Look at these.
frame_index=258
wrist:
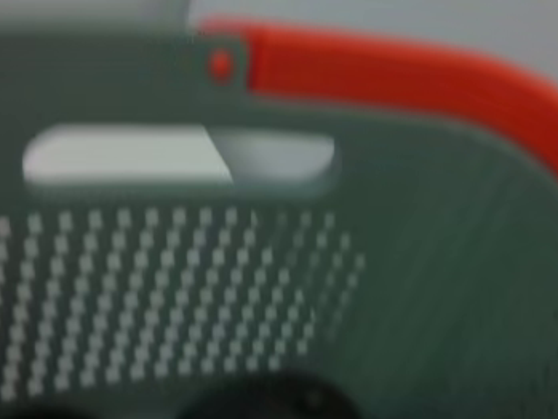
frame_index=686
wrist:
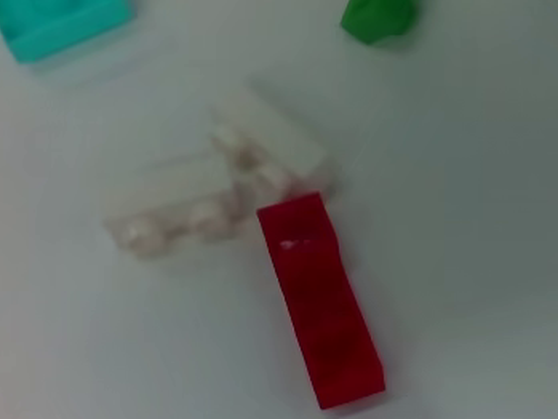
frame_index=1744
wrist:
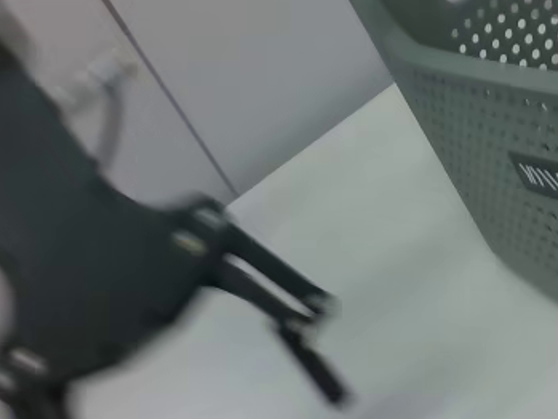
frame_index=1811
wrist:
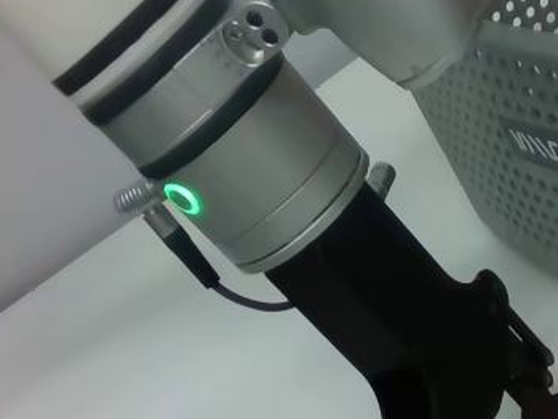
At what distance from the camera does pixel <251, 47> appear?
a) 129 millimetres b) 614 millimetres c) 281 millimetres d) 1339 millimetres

c)

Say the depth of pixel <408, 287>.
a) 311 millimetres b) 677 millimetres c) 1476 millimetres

a)

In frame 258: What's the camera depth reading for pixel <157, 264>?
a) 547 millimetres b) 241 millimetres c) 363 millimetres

c)

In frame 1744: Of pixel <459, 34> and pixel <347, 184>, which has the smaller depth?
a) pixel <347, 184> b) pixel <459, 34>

b)

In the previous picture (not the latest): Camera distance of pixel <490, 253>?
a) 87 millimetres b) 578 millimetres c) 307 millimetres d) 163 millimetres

b)

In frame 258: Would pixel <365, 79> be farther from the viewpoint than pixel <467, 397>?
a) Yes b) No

b)

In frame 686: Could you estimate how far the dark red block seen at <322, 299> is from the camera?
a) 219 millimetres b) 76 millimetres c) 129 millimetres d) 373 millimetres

a)

